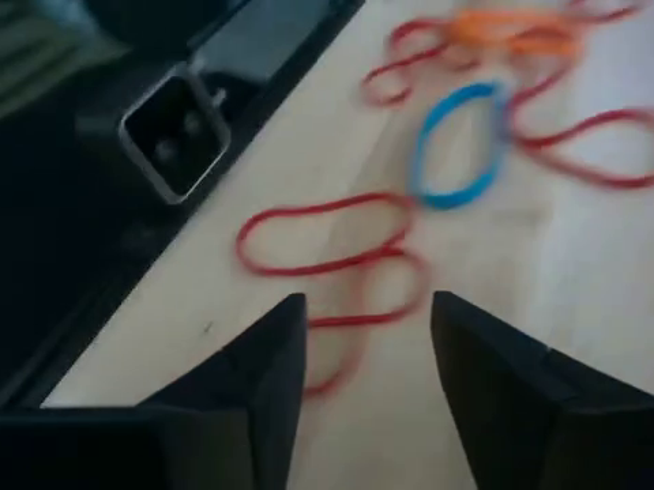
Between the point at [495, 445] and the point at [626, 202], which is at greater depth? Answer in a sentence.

Ranking the point at [495, 445] and the point at [626, 202] by depth, the farther comes out as the point at [626, 202].

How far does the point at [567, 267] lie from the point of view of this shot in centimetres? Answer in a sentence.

The z-distance from the camera to the point at [567, 267] is 14.0 centimetres.

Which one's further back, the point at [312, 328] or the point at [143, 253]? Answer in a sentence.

For the point at [312, 328] versus the point at [143, 253], the deeper object is the point at [143, 253].

